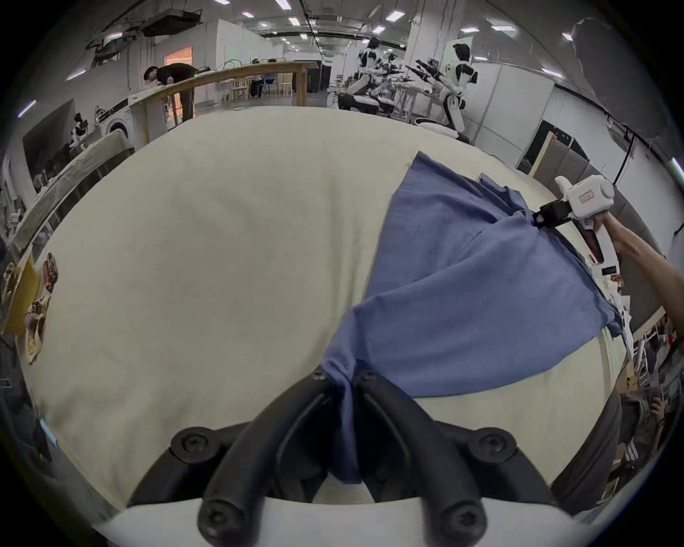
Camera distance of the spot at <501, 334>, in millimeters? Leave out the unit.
137
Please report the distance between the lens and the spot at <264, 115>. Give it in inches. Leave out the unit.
21
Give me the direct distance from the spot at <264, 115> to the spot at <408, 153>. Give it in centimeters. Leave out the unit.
51
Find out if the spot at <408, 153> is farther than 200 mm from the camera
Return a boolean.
true
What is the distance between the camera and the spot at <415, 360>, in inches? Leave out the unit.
5
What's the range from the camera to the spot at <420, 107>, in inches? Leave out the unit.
133
